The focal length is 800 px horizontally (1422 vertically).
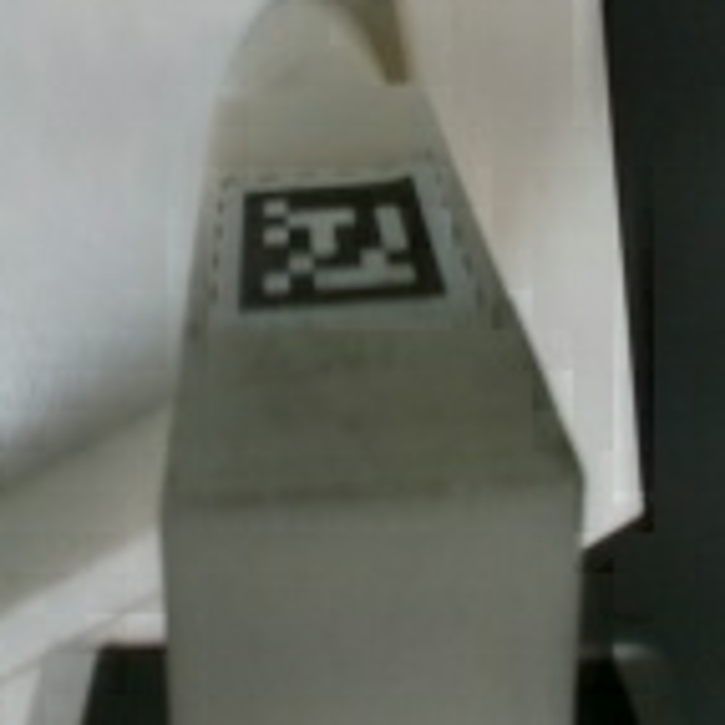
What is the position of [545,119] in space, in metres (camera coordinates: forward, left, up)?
(0.123, -0.028, 0.021)

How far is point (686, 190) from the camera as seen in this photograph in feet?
0.53

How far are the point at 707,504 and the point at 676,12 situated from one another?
6.3 cm

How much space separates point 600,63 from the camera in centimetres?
12.2

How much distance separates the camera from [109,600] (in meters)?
0.14

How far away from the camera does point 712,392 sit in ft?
0.57

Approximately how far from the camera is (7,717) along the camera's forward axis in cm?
14.3

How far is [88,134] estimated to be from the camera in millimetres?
141

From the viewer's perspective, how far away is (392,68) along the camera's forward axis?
14.4 centimetres

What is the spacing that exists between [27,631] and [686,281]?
0.433 feet

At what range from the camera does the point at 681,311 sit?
6.64 inches

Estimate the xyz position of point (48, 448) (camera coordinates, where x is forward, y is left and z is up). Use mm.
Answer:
(156, 62, -10)

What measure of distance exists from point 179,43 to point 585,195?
70 millimetres

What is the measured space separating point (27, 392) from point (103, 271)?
0.070 ft

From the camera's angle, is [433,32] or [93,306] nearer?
[433,32]

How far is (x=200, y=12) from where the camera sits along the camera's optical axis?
5.44 inches

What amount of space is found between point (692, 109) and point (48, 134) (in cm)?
12.1

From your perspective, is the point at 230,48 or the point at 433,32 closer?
the point at 433,32

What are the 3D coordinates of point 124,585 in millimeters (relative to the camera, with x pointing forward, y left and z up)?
(139, 42, -22)

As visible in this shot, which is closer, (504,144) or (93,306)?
(504,144)

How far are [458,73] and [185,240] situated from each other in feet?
0.19
